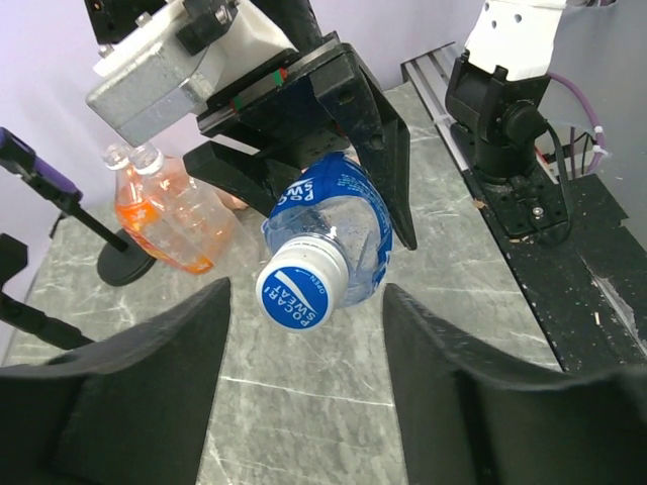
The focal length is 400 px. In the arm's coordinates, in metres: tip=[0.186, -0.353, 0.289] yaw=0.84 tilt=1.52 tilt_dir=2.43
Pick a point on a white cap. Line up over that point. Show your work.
White cap: pixel (301, 285)
Where the gripper would land: (306, 292)
Gap right in the picture ≈ 0.003 m
Gap up in the picture ≈ -0.004 m
Picture right, in the arm's axes = (cos(yaw), sin(yaw)) = (cos(0.84), sin(0.84)) = (0.667, 0.745)
Picture up, in the arm's axes = (-sin(yaw), cos(yaw)) = (-0.745, 0.667)
Move = gap right * picture right + gap up * picture up = 0.003 * (0.667, 0.745) + (-0.004) * (-0.745, 0.667) = (0.005, 0.000) m
Goal = tip + move = (0.186, -0.353) + (0.005, 0.000) = (0.191, -0.353) m
Distance to move = sqrt(0.005^2 + 0.000^2) = 0.005 m
Lined up before the move (within 0.02 m)? 0.005 < 0.02, so yes
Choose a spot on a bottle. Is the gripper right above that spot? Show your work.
Bottle: pixel (329, 229)
Where the gripper would land: (306, 292)
Gap right in the picture ≈ 0.007 m
Gap up in the picture ≈ 0.032 m
Picture right, in the arm's axes = (cos(yaw), sin(yaw)) = (cos(0.84), sin(0.84)) = (0.667, 0.745)
Picture up, in the arm's axes = (-sin(yaw), cos(yaw)) = (-0.745, 0.667)
Move = gap right * picture right + gap up * picture up = 0.007 * (0.667, 0.745) + 0.032 * (-0.745, 0.667) = (-0.019, 0.027) m
Goal = tip + move = (0.186, -0.353) + (-0.019, 0.027) = (0.167, -0.326) m
Distance to move = sqrt((-0.019)^2 + 0.027^2) = 0.033 m
Lined up (within 0.02 m)? 0.033 >= 0.02, so no
